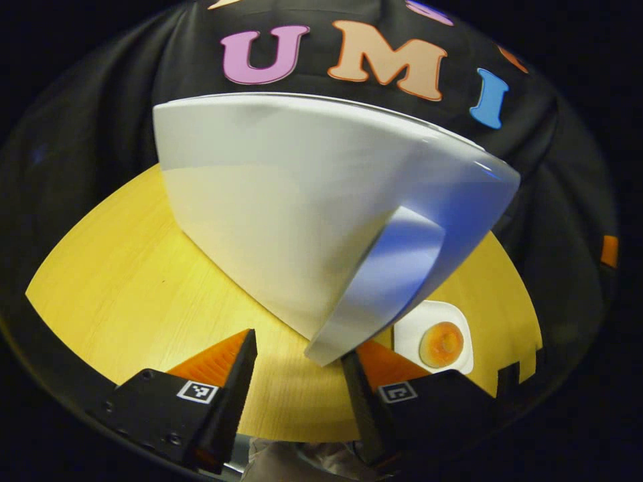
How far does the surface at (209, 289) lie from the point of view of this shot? Approximately 9.9 in.
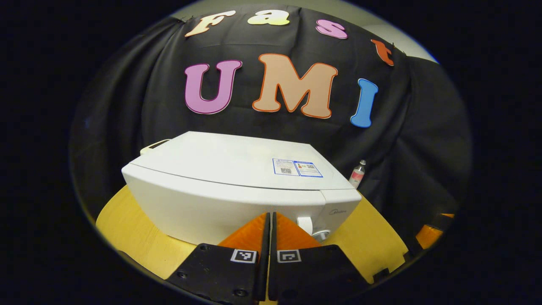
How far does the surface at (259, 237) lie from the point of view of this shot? Approximately 3.6 in.
